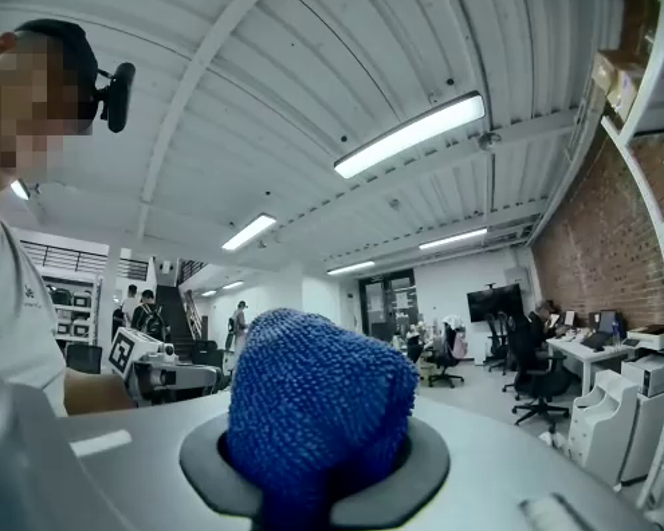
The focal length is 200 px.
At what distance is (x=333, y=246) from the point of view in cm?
429.0

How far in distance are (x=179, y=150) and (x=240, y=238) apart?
1.334 metres

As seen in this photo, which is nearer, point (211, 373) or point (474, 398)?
point (211, 373)

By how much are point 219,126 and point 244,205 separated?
4.168 feet

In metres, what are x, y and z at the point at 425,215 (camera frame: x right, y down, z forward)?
(1.576, -0.853, 3.226)

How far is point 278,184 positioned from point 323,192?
0.582m

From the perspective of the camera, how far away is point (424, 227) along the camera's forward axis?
3.671 m

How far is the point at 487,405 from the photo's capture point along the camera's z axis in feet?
6.283

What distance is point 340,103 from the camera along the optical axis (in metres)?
1.375

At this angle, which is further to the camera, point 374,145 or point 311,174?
point 311,174

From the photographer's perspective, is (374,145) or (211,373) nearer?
(211,373)

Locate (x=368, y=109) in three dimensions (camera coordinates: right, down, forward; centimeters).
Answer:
(30.4, -127.2, 142.7)

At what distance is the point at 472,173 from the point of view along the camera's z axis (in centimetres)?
218.2

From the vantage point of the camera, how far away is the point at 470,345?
4.109 metres

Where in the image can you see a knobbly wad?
(315, 400)

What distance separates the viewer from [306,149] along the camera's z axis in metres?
1.821

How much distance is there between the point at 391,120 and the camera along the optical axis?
1.528 metres

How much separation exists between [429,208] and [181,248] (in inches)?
180.28
